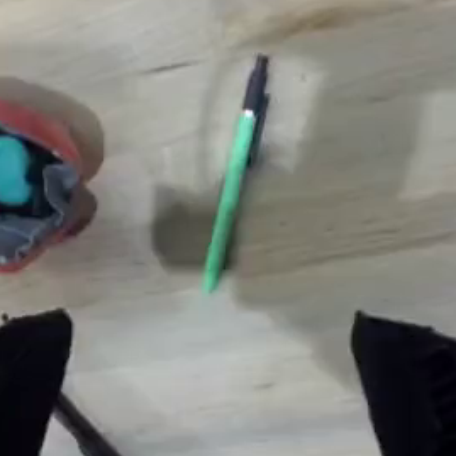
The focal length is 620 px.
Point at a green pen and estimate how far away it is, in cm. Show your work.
Position in the image: (256, 100)
Endpoints: (208, 293), (267, 57)
Size in pixels = √((267 - 208)² + (293 - 57)²) = 243 px
True size ≈ 14.5 cm
Depth = focal length · true size / size in pixels = 620 · 14.5 / 243 = 37.0 cm
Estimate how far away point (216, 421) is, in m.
0.425
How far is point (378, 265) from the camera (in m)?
0.383
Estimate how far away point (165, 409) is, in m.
0.428
